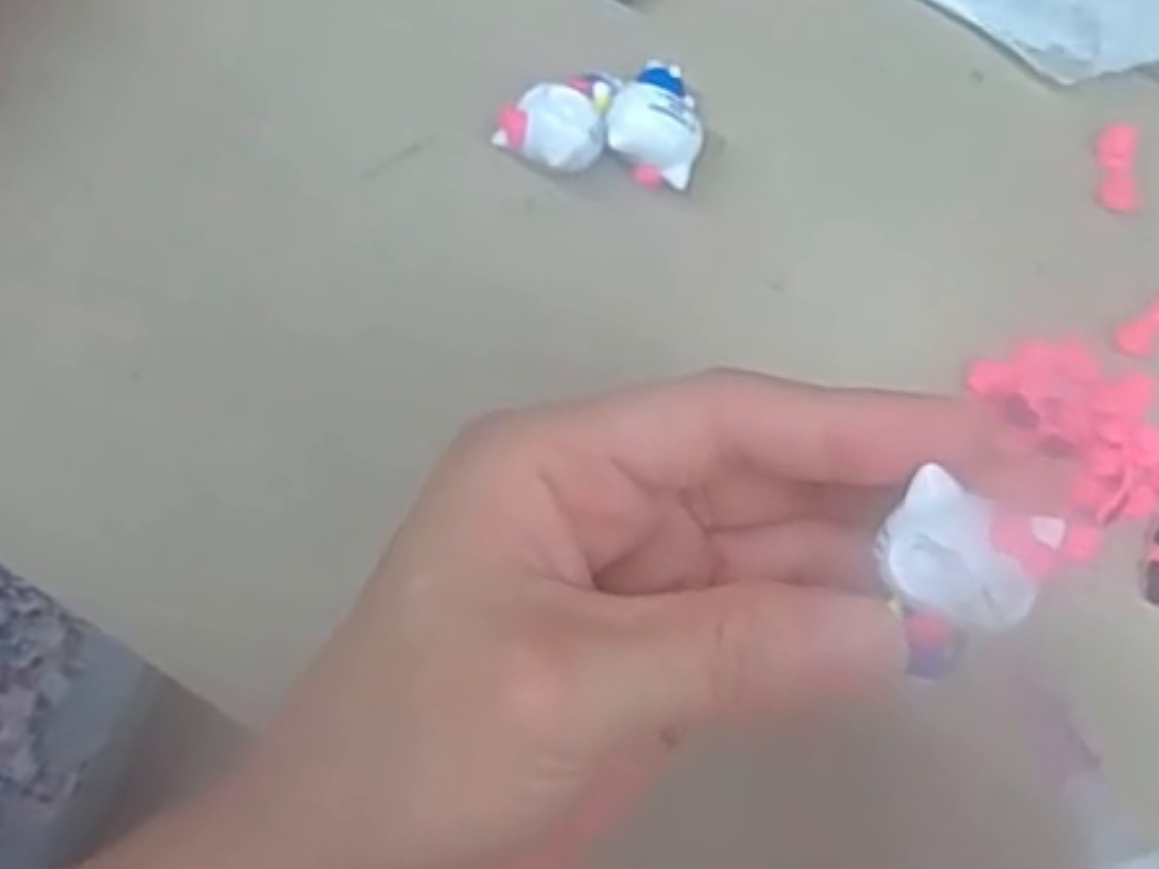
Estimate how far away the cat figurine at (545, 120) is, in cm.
37.6
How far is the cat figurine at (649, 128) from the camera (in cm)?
37.8
